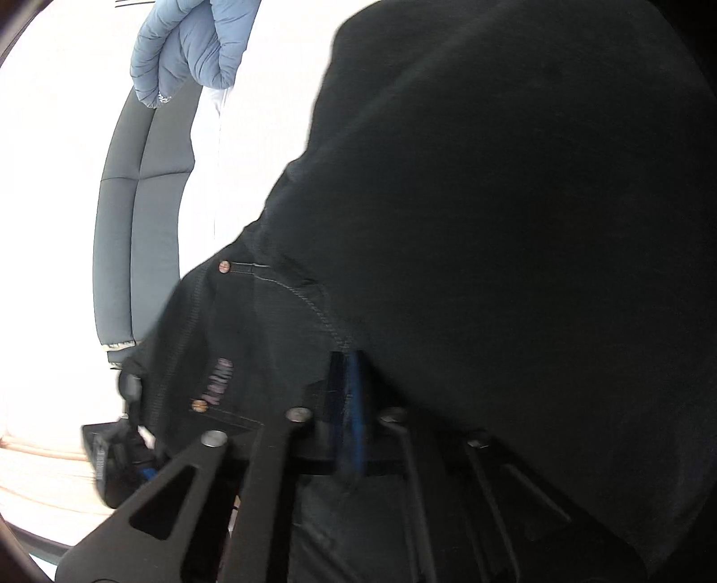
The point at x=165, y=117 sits 99 centimetres from the camera.
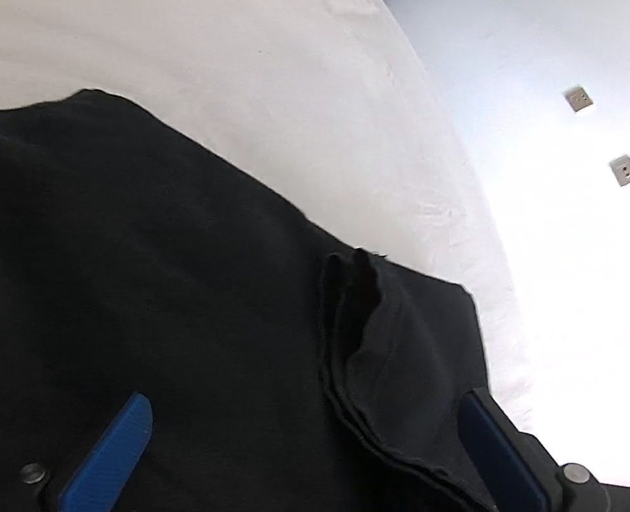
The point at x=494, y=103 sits 126 centimetres from the camera.
